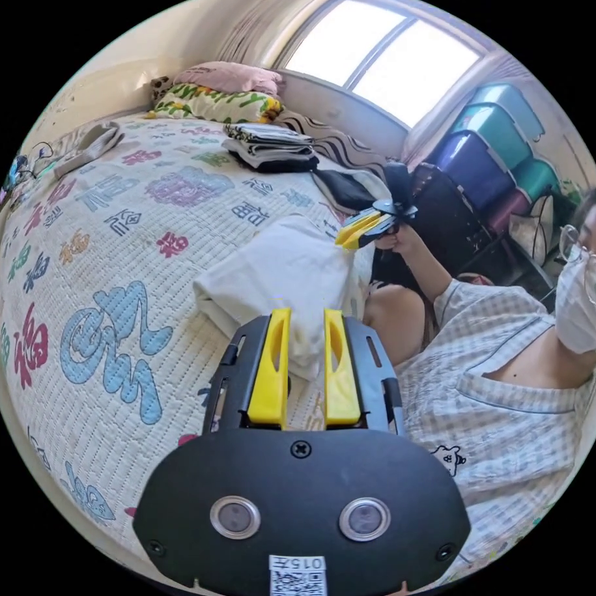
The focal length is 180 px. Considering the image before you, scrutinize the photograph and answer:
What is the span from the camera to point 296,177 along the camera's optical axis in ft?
1.747

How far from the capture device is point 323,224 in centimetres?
42.3

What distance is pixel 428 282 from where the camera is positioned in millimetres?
378

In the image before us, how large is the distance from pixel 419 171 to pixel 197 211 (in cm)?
120.3

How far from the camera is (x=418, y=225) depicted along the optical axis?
847 mm

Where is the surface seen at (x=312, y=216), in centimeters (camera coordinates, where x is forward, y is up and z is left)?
(42.3, 19.9, -3.4)

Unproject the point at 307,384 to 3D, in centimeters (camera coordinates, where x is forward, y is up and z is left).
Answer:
(19.9, -10.1, -1.1)

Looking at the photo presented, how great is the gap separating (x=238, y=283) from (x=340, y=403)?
6.72 inches

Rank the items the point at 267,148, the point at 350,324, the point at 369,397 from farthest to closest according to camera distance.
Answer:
the point at 267,148
the point at 350,324
the point at 369,397

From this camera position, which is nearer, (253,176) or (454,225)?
(253,176)

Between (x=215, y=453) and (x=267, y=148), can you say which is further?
(x=267, y=148)

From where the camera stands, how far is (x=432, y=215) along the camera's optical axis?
77.4 cm

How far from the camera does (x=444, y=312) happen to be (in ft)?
1.117

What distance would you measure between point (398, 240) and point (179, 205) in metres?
0.429

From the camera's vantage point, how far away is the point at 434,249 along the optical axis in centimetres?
86.5

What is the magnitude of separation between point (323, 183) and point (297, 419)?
2.160ft

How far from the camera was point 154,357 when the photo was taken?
15.5 cm

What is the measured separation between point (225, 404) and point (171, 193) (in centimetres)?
39.7

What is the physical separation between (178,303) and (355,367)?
8.36 inches

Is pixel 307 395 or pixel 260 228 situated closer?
pixel 307 395

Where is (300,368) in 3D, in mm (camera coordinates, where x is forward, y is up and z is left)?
(196, -79, -2)

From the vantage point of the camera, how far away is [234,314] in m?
0.192

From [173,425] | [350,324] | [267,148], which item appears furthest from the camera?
[267,148]
